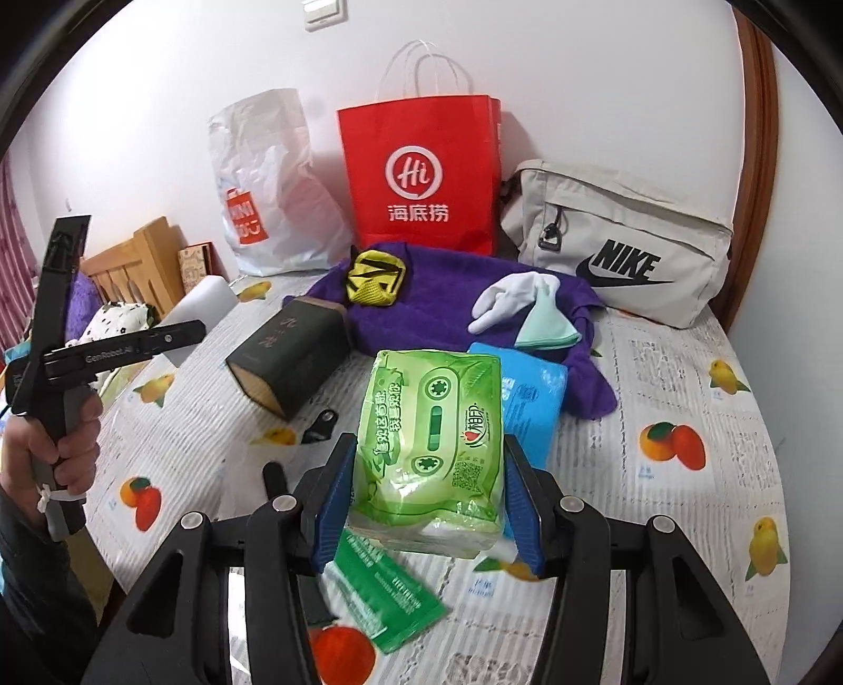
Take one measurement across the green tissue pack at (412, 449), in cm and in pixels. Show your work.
Actual span ~ 4.8 cm
Edges: (358, 443), (502, 459)
Span in the image = sqrt((502 - 358)**2 + (459 - 443)**2) = 145 px
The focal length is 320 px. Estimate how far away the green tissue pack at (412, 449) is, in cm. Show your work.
Depth = focal length * actual span / span in the image = 320 * 4.8 / 145 = 10.6 cm
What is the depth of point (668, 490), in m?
0.209
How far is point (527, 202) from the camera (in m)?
0.406
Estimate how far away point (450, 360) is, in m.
0.124
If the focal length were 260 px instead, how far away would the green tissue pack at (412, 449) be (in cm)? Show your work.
Depth = focal length * actual span / span in the image = 260 * 4.8 / 145 = 8.6 cm
